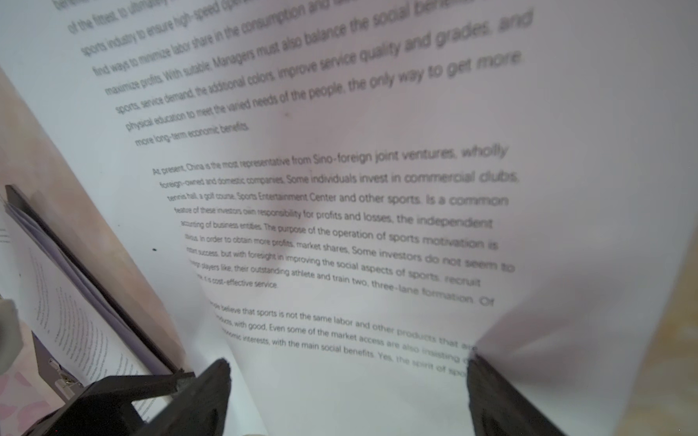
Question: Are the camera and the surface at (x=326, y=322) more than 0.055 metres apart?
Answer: Yes

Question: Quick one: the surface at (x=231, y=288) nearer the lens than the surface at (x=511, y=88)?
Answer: No

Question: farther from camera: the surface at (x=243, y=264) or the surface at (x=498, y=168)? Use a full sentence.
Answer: Of the surface at (x=243, y=264) and the surface at (x=498, y=168), the one sitting further away is the surface at (x=243, y=264).

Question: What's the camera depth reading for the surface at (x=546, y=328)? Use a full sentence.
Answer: As far as I can tell, the surface at (x=546, y=328) is 0.076 metres from the camera.

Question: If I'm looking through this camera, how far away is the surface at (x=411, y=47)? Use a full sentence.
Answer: The camera sees the surface at (x=411, y=47) at a depth of 0.065 metres.

